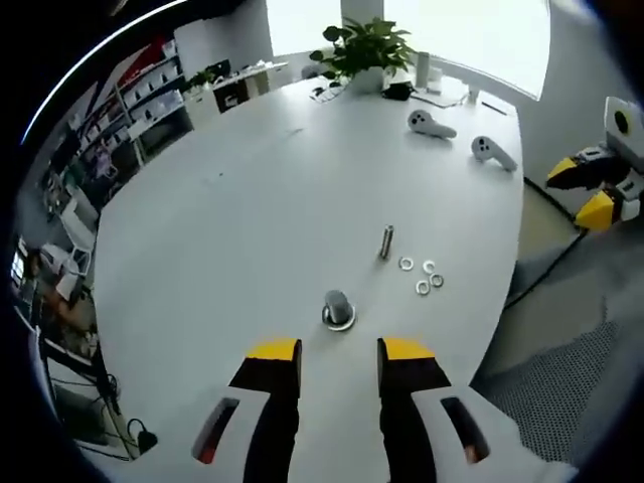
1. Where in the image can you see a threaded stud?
<338, 310>
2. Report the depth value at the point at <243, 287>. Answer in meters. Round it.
0.27m
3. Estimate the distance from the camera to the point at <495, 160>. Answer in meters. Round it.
0.42m
